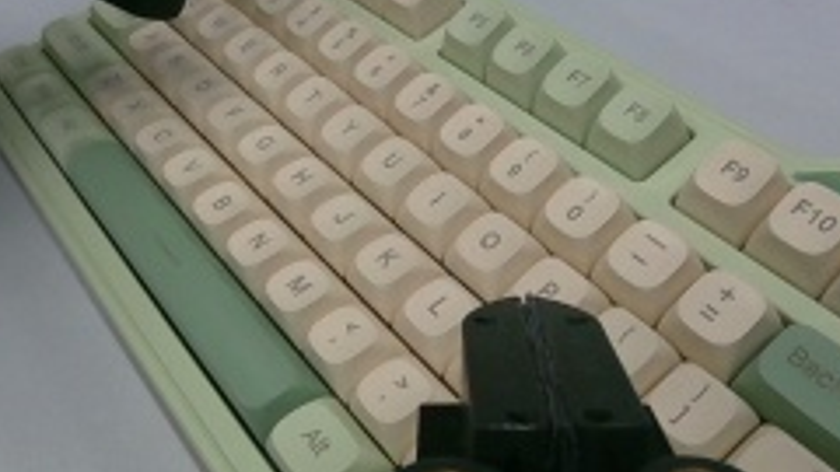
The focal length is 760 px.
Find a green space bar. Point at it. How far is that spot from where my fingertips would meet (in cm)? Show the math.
Where the fingertips would meet: pixel (517, 355), depth ≈ 11.2 cm
Green space bar: pixel (250, 358), depth ≈ 16.6 cm
Ahead = object depth − fingertip depth = 16.6 − 11.2 = 5.4 cm
Right of the fingertips ≈ -5.4 cm
Down from the fingertips ≈ 0.4 cm
Straight-line distance = √(ahead² + right² + down²) = √(5.4² + (-5.4)² + 0.4²) = 7.6 cm
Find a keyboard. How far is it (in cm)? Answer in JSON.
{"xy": [341, 159], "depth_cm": 19.7}
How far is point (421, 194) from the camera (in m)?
0.181
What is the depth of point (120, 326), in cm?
18.6
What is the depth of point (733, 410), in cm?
13.6
